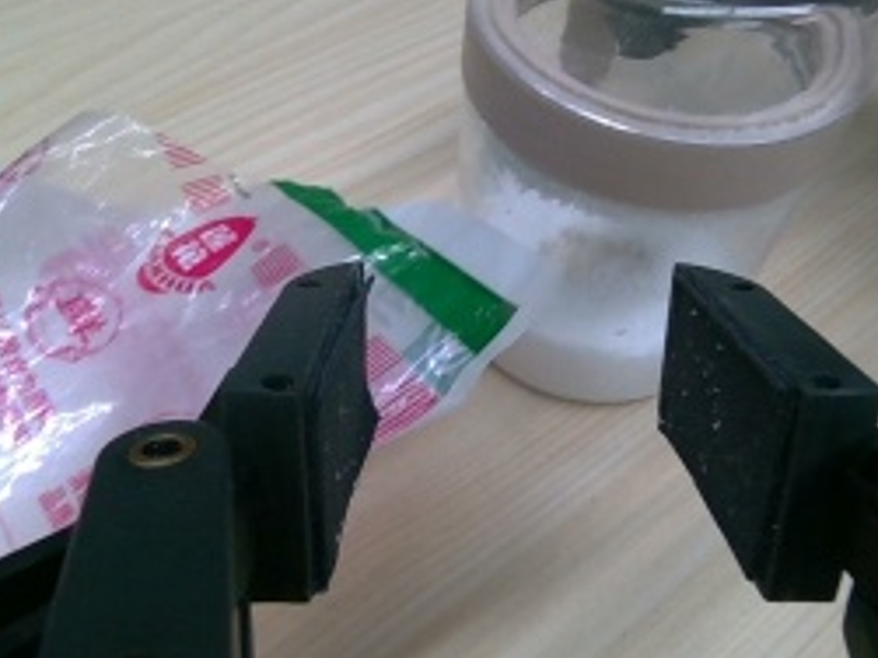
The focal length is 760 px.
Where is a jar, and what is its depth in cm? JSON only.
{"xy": [655, 169], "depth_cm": 14.1}
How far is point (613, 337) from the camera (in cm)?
17.9
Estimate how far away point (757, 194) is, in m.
0.15
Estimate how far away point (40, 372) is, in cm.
15.0
